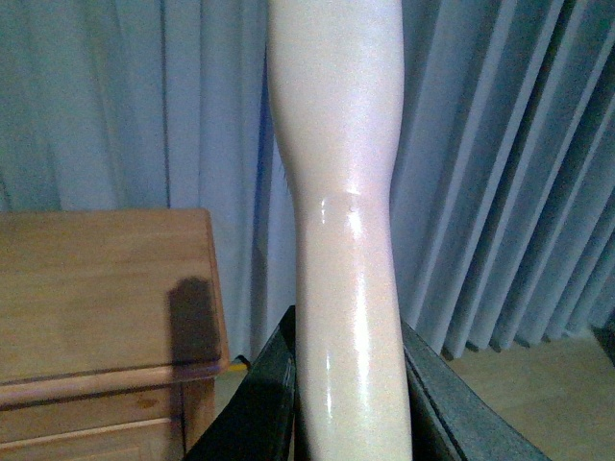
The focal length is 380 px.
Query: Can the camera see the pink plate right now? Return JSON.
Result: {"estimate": false}
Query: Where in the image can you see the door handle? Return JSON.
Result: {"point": null}
Query: Give a pixel on a smooth beige brush handle, and its distance along the optical axis in m. Return JSON.
Result: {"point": [342, 191], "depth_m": 0.084}
